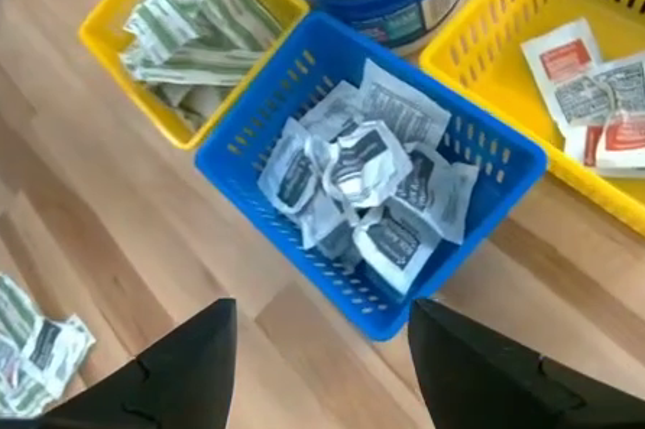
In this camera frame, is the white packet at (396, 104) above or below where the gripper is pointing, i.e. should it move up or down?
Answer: Up.
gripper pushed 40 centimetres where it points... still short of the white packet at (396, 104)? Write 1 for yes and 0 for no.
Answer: 0
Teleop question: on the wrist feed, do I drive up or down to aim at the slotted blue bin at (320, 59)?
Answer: Up.
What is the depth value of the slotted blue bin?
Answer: 28.2 centimetres.
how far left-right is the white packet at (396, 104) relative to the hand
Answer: Right by 4.9 centimetres.
